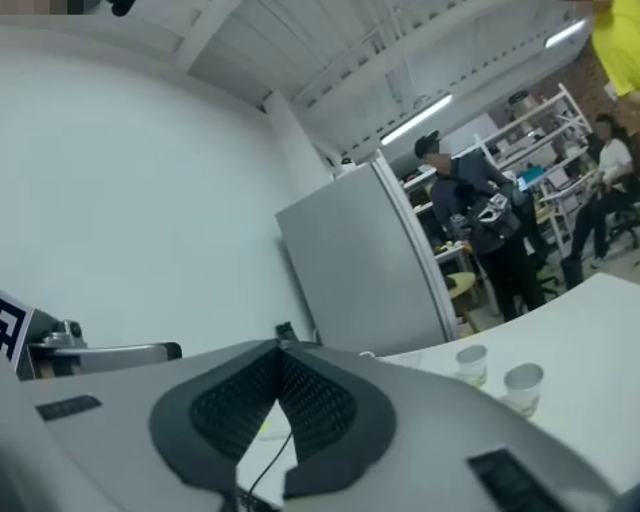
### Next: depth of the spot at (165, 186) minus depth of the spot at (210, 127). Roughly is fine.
-0.34 m

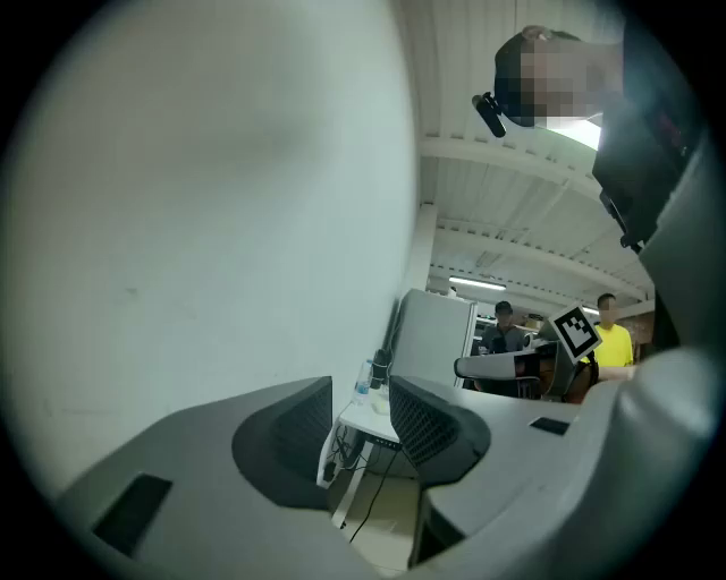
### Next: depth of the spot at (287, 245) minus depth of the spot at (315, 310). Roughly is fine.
-0.12 m

